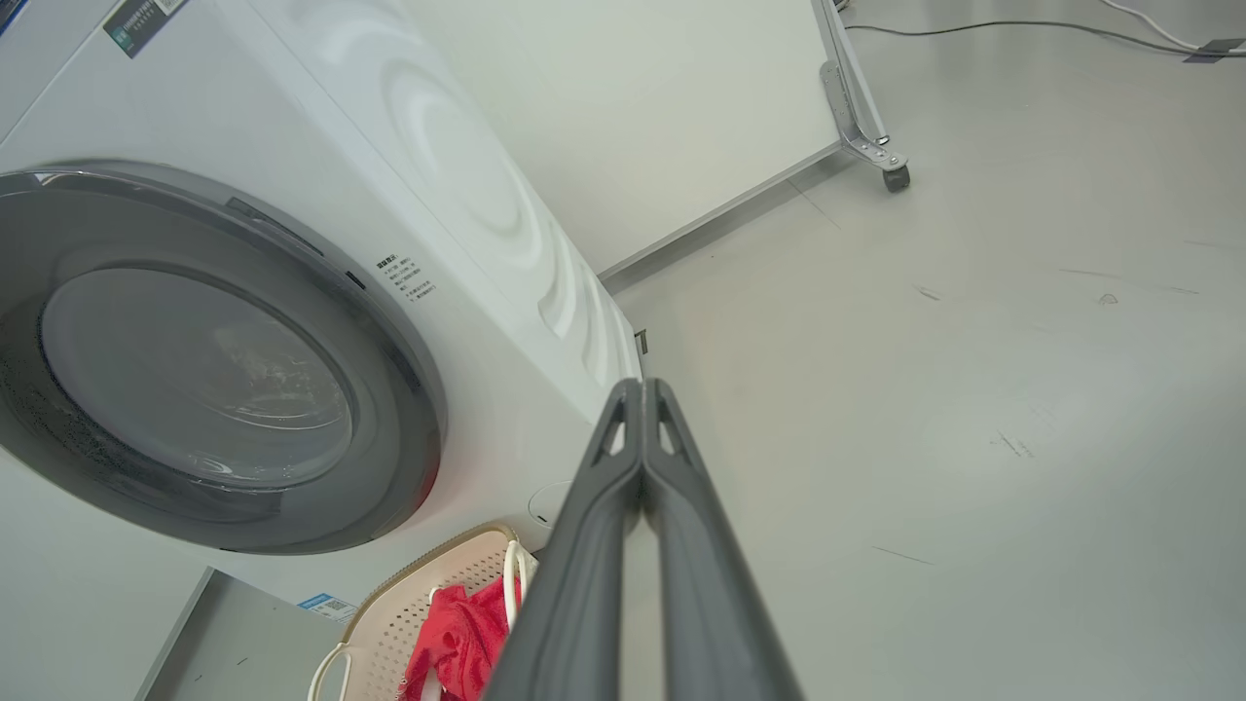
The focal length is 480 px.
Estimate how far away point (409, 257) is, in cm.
40.4
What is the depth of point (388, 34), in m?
0.529
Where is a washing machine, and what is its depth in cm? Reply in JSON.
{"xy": [317, 349], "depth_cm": 42.8}
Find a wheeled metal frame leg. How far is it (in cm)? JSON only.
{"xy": [845, 86], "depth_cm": 81.9}
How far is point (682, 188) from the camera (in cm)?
92.7
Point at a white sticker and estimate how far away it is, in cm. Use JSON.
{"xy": [322, 605], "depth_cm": 70.0}
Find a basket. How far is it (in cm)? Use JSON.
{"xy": [464, 563], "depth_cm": 60.7}
